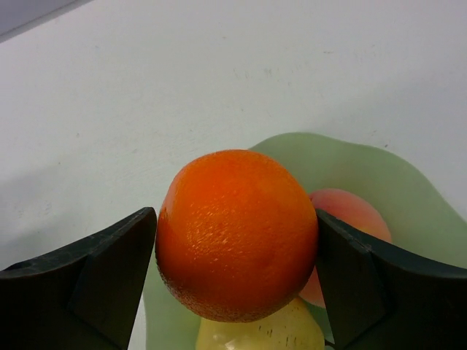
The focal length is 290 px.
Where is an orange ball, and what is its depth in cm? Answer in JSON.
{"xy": [237, 235], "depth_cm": 10.7}
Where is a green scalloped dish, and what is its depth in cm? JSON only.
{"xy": [425, 226], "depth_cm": 18.5}
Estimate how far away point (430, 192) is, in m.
0.182
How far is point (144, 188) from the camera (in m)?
0.297
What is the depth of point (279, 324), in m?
0.169
